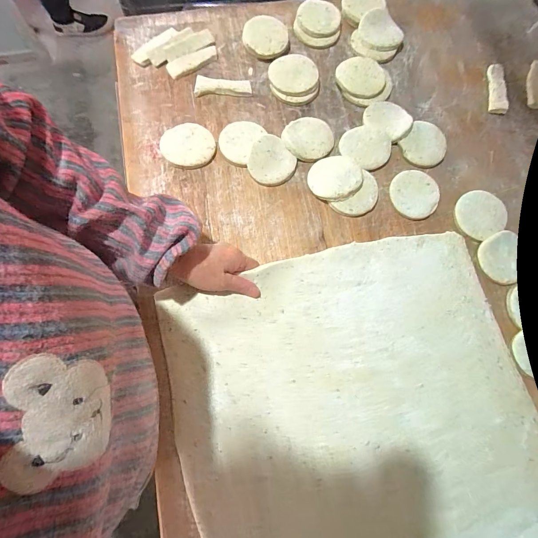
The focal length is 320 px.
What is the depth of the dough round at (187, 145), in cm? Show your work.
Edges: (158, 145), (216, 145)
Actual size: about 8.8 cm
Size in the image = 216 - 158 = 58 px
Depth = focal length * actual size / size in the image = 320 * 8.8 / 58 = 48.6 cm
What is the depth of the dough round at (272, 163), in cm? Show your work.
Edges: (254, 143), (285, 182)
Actual size: about 7.5 cm
Size in the image = sqrt((285 - 254)^2 + (182 - 143)^2) = 50 px
Depth = focal length * actual size / size in the image = 320 * 7.5 / 50 = 48.0 cm
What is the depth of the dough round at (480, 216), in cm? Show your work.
Edges: (454, 215), (507, 215)
Actual size: about 8.0 cm
Size in the image = 507 - 454 = 53 px
Depth = focal length * actual size / size in the image = 320 * 8.0 / 53 = 48.3 cm
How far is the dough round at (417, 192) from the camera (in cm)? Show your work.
Edges: (389, 194), (440, 194)
Actual size: about 7.7 cm
Size in the image = 440 - 389 = 51 px
Depth = focal length * actual size / size in the image = 320 * 7.7 / 51 = 48.3 cm
